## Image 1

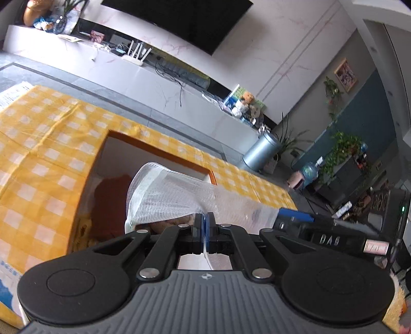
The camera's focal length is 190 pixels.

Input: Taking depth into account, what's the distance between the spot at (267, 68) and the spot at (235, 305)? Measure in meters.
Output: About 2.15 meters apart.
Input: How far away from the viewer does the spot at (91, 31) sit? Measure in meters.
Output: 1.24 meters from the camera.
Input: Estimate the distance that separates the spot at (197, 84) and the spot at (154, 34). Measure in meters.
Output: Estimated: 0.69 meters.
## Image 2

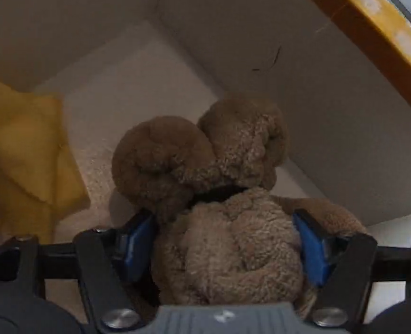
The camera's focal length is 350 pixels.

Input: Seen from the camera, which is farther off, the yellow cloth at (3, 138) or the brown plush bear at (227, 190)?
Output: The yellow cloth is the farther one.
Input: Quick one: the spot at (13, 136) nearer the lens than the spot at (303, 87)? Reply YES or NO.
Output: YES
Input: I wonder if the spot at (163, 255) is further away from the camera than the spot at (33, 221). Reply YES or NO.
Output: NO
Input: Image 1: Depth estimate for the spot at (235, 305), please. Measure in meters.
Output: Estimated at 0.05 meters.
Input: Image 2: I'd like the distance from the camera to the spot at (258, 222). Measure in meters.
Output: Roughly 0.11 meters from the viewpoint.
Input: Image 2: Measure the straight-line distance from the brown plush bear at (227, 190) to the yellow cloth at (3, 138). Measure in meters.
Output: Approximately 0.10 meters.
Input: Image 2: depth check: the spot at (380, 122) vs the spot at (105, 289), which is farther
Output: The spot at (380, 122) is farther.
